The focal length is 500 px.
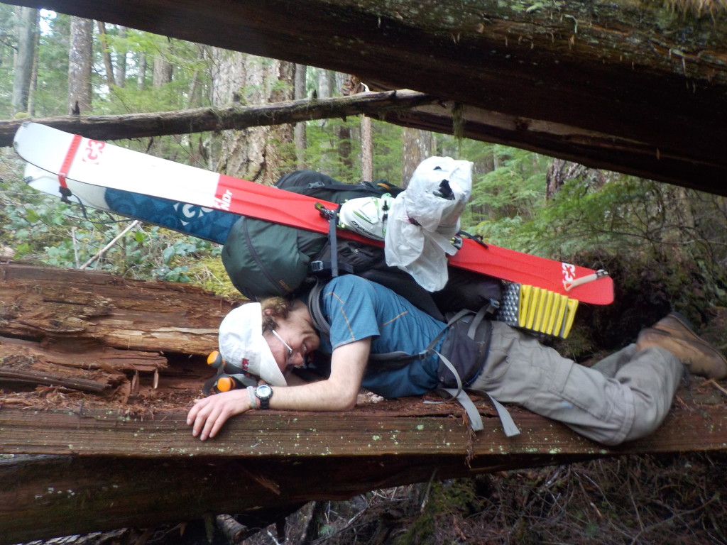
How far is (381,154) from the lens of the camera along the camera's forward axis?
583 inches

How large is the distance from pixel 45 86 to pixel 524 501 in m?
19.5

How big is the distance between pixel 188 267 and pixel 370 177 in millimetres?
6559

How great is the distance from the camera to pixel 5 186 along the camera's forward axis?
7.23 m

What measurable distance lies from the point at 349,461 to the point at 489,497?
6.72 feet

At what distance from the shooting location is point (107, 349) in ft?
10.2

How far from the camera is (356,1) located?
1.95 m

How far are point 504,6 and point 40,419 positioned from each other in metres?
2.52

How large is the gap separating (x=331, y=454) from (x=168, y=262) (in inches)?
166

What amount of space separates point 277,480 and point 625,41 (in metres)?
2.74

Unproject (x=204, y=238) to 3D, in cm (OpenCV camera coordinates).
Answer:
(-107, -23, 340)

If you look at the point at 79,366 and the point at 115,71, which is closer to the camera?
the point at 79,366

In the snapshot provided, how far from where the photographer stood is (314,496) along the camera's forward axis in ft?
9.73

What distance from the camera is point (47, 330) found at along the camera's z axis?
116 inches

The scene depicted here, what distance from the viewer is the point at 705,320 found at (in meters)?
4.29

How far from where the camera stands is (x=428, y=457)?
3029 millimetres

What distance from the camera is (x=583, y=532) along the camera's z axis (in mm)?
3799

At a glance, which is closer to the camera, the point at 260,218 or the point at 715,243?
the point at 260,218

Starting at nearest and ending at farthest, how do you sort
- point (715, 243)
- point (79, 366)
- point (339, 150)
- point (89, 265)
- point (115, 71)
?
point (79, 366), point (715, 243), point (89, 265), point (339, 150), point (115, 71)

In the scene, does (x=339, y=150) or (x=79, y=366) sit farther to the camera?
(x=339, y=150)

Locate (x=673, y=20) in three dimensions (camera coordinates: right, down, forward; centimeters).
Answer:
(128, -104, 208)

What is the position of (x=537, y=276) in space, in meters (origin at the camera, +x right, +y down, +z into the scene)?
(1.15, 0.03, 3.34)

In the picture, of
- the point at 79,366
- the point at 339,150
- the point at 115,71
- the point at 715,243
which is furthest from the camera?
the point at 115,71
